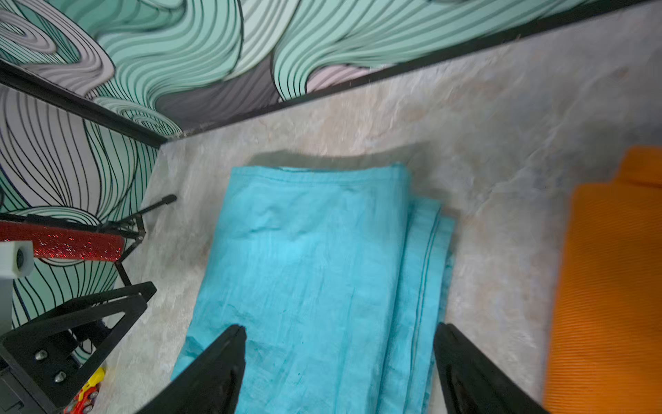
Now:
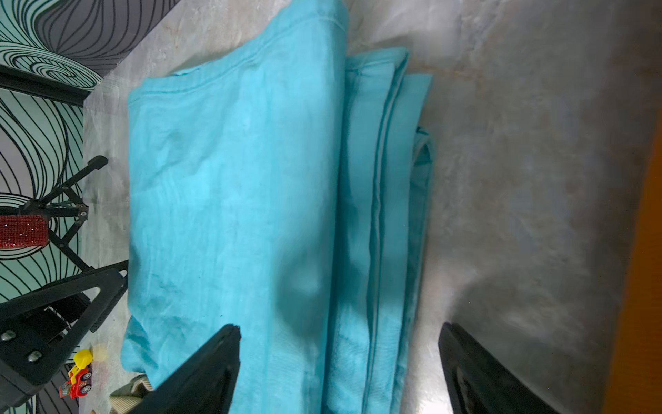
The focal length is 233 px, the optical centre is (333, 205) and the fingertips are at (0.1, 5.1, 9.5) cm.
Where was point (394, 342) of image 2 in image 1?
[424, 374]
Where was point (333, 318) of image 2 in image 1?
[386, 354]
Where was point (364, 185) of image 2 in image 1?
[415, 276]
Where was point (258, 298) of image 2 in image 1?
[334, 333]
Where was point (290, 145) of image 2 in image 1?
[373, 243]
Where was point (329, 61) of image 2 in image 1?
[402, 206]
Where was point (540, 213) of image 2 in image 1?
[510, 308]
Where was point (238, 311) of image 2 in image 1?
[317, 341]
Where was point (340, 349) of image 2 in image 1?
[388, 376]
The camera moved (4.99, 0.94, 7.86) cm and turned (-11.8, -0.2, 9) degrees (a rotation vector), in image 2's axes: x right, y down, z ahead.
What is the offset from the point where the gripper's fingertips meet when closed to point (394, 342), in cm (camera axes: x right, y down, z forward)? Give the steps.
Same point in image 1: (424, 374)
Lens distortion: small, but non-square pixels can throw off triangulation
Depth ≈ 9.6 cm
Right of the camera ≈ 2.5 cm
Down from the camera ≈ 5.3 cm
Offset = (right, down, depth) − fingertips = (2.5, 5.3, 9.6) − (0.1, 5.1, 9.5) = (2.4, 0.2, 0.1) cm
Would the fingertips close on that exact spot? maybe
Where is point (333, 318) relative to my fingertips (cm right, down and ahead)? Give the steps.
Same point in image 1: (386, 354)
Lens distortion: small
With the camera's turn undone = (386, 354) rotated by (11.8, 0.2, -9) degrees = (399, 285)
Shift in x = 399 − 333 = 66 px
Pixels from centre = 399 − 333 = 66 px
Depth = (focal length × move right − pixels from centre × move ahead) / shift = (233 × 4.99 − 66 × 7.86) / 66 = (1162.67 − 518.76) / 66 = 643.91 / 66 = 9.8 cm
Right of the camera ≈ 0.0 cm
Down from the camera ≈ 4.4 cm
Offset = (right, down, depth) − fingertips = (0.0, 4.4, 9.8) − (0.1, 5.1, 9.5) = (-0.1, -0.7, 0.3) cm
Would the fingertips close on that exact spot? yes
